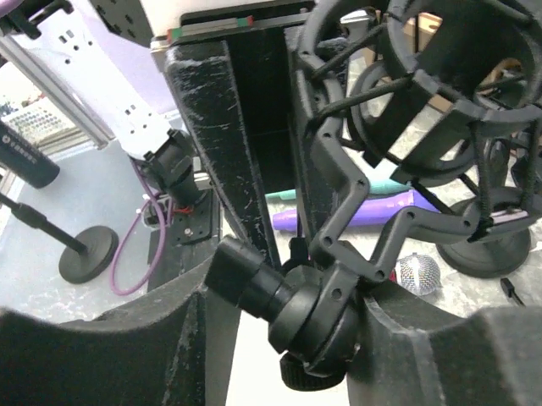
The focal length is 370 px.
quick check: the point at x=215, y=130 or the swivel joint at x=323, y=309 closer to cam?
Answer: the swivel joint at x=323, y=309
quick check: the point at x=182, y=364 or the point at x=228, y=330 closer to cam?
Answer: the point at x=182, y=364
quick check: the point at x=468, y=284 or the point at x=344, y=207 closer to cam?
Answer: the point at x=344, y=207
Guess how far the point at x=265, y=90 is from the lens. Report lengths in millimeters.
Answer: 135 mm
Where along the depth axis is the point at x=263, y=49, counting from the camera? Report lengths in millimeters.
Answer: 127 mm
